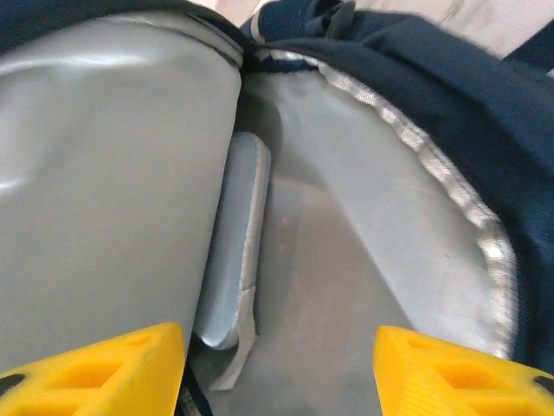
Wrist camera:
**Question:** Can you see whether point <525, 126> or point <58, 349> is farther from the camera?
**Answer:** Point <58, 349>

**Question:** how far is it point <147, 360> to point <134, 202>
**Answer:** ~15.7cm

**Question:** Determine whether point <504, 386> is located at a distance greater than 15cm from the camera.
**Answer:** Nope

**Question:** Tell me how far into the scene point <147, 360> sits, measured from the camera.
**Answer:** ~7.1cm

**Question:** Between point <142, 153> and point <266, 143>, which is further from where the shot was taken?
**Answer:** Point <266, 143>

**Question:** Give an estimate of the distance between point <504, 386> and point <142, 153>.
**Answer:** ~20.9cm

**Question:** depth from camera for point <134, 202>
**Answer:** ~21.0cm

